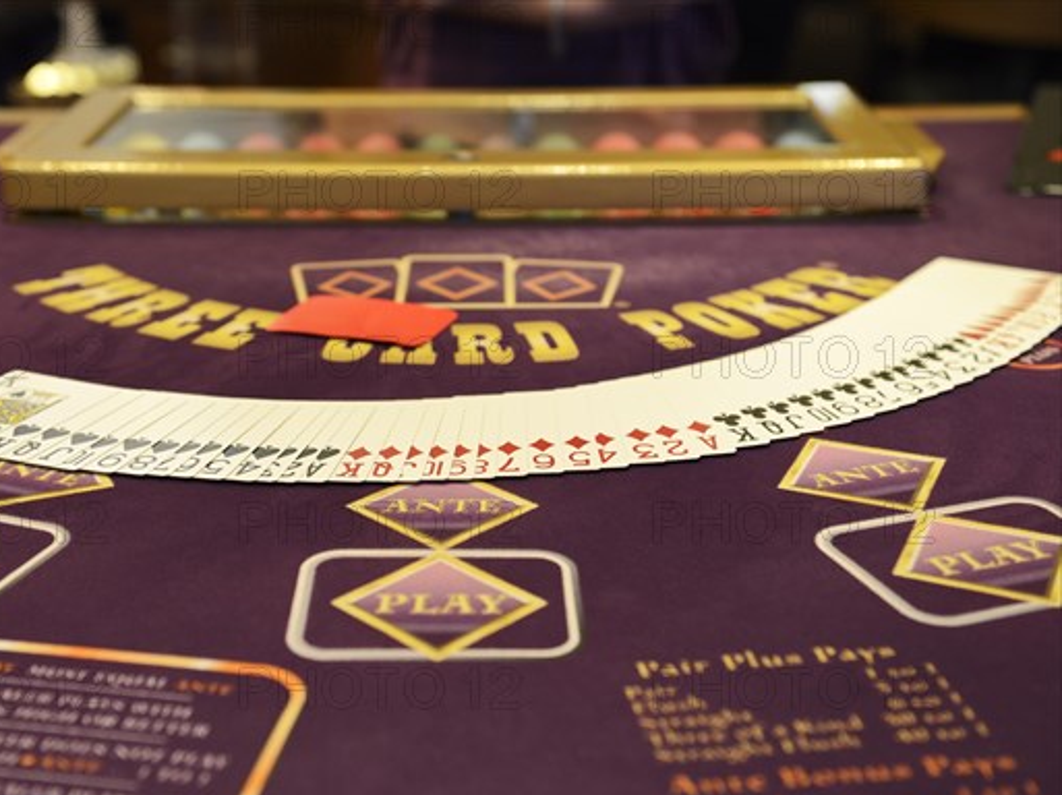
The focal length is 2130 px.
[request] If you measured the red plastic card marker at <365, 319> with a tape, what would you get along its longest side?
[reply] around 86 mm
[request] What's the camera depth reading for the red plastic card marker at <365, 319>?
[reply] around 995 mm
